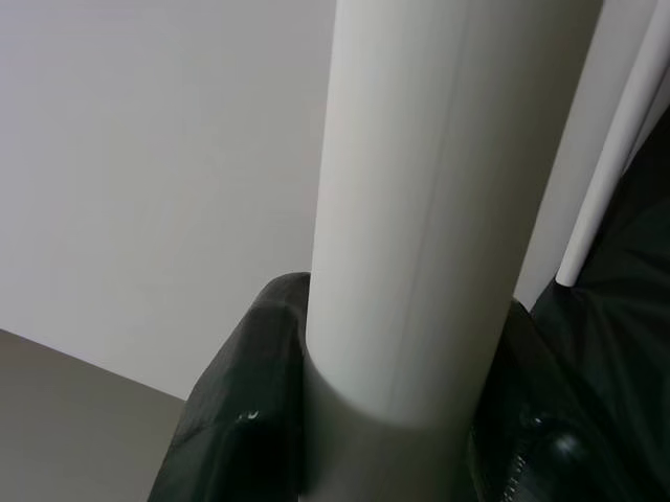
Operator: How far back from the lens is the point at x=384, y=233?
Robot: 5.6 cm
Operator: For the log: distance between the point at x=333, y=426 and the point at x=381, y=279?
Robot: 2.4 cm
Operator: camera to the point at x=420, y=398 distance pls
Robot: 6.0 cm
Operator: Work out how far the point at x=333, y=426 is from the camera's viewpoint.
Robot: 6.4 cm
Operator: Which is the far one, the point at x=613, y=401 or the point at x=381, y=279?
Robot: The point at x=613, y=401
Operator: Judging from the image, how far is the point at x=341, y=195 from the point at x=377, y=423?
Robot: 3.3 cm
